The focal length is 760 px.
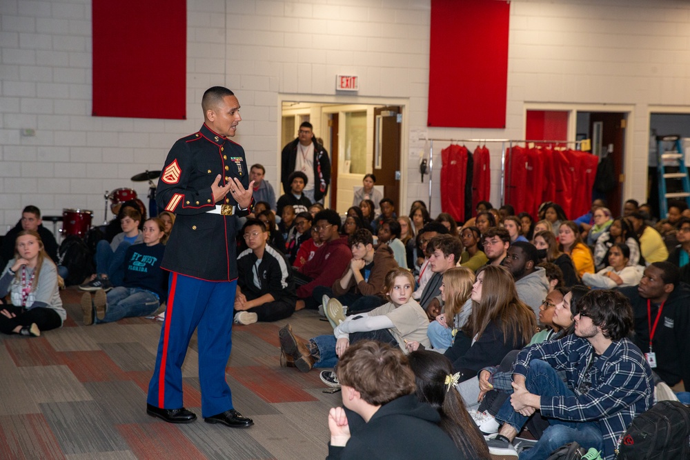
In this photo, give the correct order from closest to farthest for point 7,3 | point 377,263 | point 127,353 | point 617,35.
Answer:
1. point 127,353
2. point 377,263
3. point 7,3
4. point 617,35

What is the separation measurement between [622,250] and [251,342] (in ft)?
11.3

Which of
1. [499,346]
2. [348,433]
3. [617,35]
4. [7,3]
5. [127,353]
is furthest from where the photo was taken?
[617,35]

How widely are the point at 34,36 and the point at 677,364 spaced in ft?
27.2

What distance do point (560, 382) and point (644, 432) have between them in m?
0.50

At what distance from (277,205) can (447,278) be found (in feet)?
19.0

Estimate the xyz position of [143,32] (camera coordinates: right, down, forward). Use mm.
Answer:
(-2601, -2560, 9852)

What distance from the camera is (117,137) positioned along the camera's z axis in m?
9.95

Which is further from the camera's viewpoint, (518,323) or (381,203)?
(381,203)

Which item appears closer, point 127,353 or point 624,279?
point 127,353

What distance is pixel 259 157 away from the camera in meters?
10.5

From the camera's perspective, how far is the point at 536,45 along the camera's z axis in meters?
11.3

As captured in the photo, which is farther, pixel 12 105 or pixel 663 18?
pixel 663 18

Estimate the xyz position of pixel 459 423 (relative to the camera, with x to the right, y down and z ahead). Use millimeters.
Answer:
(367, 617, 2432)

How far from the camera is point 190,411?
4.08 m

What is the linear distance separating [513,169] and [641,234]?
10.2ft

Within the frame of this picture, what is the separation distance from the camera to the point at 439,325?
15.5 feet

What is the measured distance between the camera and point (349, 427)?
2367 millimetres

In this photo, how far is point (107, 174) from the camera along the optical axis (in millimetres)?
9922

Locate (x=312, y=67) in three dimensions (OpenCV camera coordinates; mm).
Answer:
(-452, -2247, 10516)

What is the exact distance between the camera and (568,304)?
13.0 feet

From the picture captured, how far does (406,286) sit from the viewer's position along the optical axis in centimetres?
488

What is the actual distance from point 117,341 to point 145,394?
164 cm
